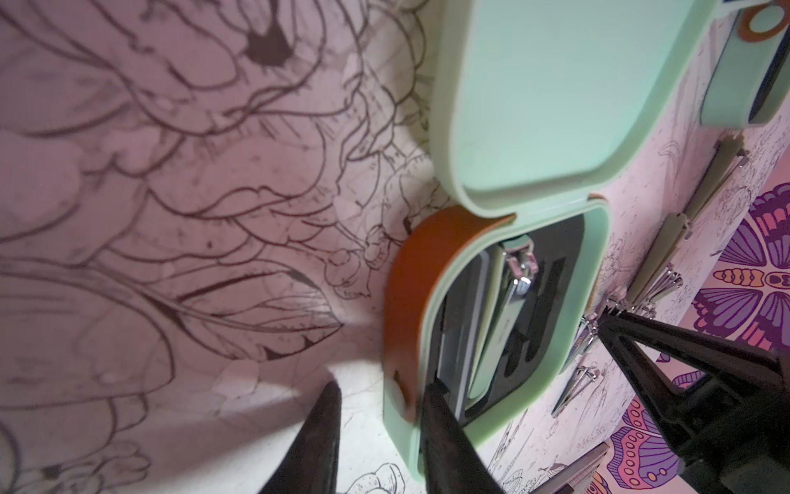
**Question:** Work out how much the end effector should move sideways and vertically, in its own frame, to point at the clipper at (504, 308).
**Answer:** 4.6 cm right and 2.2 cm up

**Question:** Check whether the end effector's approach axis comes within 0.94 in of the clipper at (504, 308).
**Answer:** No

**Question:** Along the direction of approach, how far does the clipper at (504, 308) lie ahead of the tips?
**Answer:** Approx. 1.9 cm

